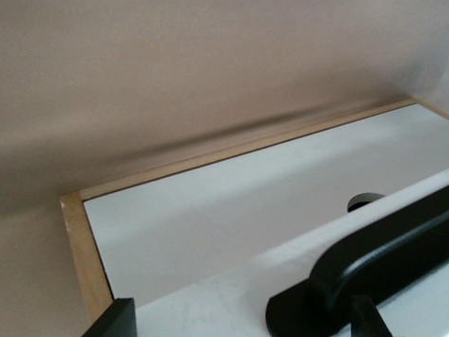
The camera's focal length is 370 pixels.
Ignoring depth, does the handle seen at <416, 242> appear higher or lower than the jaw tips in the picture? The handle seen at <416, 242> is higher in the picture.
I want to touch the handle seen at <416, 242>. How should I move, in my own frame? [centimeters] Looks like 9.0 centimetres to the right, 1.8 centimetres up and 3.4 centimetres forward.
